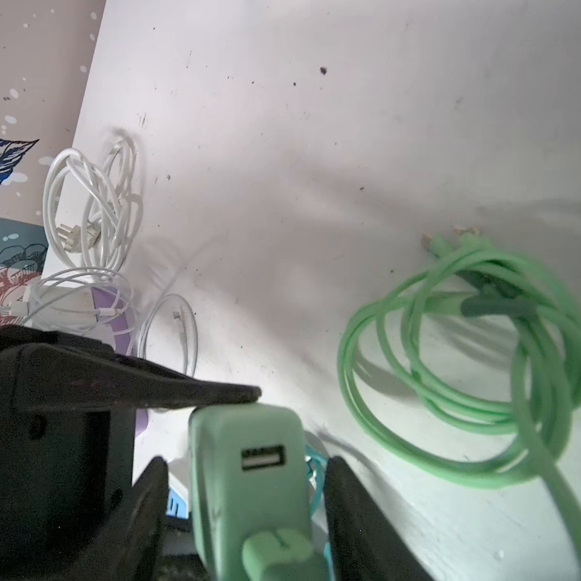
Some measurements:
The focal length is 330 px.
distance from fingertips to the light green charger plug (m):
0.012
